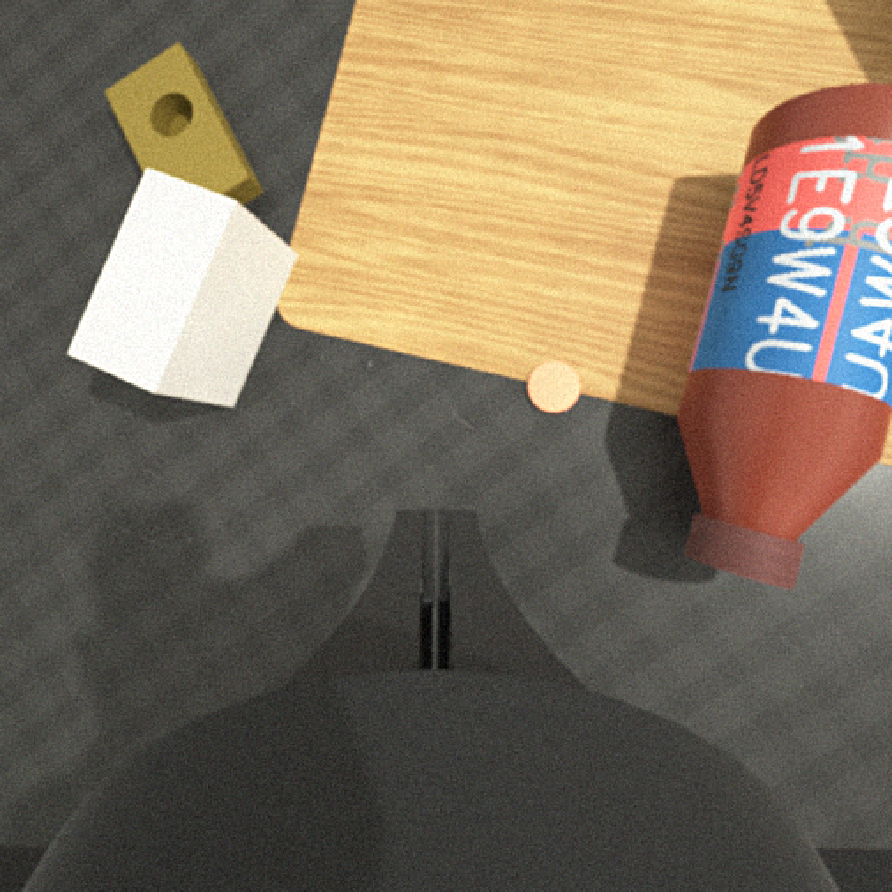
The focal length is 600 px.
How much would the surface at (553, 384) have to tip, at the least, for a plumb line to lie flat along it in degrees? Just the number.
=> 90
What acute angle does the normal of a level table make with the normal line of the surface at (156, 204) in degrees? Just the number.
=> 0
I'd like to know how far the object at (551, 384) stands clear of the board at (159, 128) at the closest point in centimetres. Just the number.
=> 13.2
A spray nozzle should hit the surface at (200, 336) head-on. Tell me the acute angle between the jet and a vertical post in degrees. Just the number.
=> 90
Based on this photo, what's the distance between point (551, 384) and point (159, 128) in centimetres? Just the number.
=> 19.1
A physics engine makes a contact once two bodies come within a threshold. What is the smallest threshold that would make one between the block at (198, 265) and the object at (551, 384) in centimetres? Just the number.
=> 10.4
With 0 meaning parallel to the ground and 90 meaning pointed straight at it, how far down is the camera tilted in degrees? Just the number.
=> 81
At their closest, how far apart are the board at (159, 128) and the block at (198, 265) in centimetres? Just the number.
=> 0.4
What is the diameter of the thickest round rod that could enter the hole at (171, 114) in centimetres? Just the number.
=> 1.9
